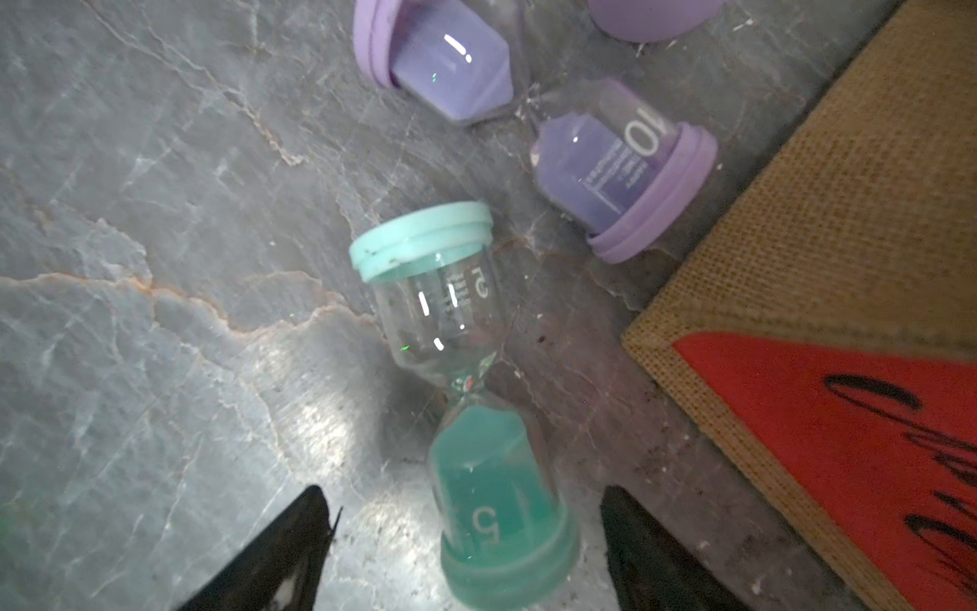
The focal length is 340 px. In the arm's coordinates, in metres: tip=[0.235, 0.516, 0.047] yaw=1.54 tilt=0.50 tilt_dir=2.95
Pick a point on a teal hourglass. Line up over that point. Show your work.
Teal hourglass: pixel (492, 498)
Spot straight below the gripper: (475, 501)
Offset right in the image ≈ 0.005 m
Offset up in the image ≈ 0.001 m
Image right, in the arm's axes = (cos(yaw), sin(yaw)) = (cos(1.54), sin(1.54)) = (0.031, 1.000)
Image up, in the arm's axes = (-sin(yaw), cos(yaw)) = (-1.000, 0.031)
Move = offset right × image right + offset up × image up = 0.005 × (0.031, 1.000) + 0.001 × (-1.000, 0.031) = (-0.001, 0.005) m
New position = tip + move = (0.235, 0.516) + (-0.001, 0.005) = (0.234, 0.521) m
Length of the move = √((-0.001)² + 0.005²) = 0.005 m
Lined up already (within 0.02 m)? 0.005 < 0.02, so yes
